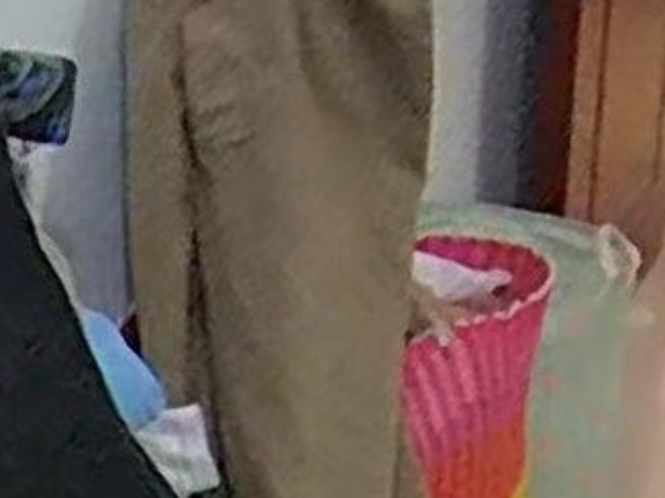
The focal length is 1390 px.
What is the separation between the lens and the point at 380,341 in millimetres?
1213

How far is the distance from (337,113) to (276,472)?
0.969ft

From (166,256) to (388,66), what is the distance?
23.9cm

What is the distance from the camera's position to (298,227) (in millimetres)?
1131

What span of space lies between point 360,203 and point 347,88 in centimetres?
9.6

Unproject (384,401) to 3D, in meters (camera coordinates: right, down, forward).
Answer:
(0.044, 0.130, 1.196)

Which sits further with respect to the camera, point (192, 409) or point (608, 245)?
point (608, 245)

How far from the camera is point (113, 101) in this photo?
1.259 m

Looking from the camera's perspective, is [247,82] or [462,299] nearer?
[247,82]

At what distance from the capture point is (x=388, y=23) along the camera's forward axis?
113.0 cm

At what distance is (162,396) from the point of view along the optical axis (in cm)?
111.2

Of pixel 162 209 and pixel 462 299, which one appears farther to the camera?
pixel 462 299

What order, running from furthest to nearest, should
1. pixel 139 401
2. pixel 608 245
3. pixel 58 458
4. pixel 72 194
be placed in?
pixel 608 245
pixel 72 194
pixel 139 401
pixel 58 458

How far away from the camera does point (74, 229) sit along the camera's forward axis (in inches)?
50.03

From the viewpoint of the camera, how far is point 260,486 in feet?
3.673

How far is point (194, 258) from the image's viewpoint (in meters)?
1.121

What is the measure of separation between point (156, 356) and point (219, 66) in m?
0.242

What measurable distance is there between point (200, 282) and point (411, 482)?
252 mm

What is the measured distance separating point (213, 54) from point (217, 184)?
0.105 meters

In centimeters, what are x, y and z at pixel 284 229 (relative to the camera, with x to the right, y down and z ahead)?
(-3.9, -1.6, 112.7)

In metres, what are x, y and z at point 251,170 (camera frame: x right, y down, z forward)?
(-0.065, -0.063, 1.121)

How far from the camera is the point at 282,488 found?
1.120m

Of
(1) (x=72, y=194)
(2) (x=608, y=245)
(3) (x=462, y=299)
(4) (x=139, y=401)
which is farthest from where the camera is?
(2) (x=608, y=245)
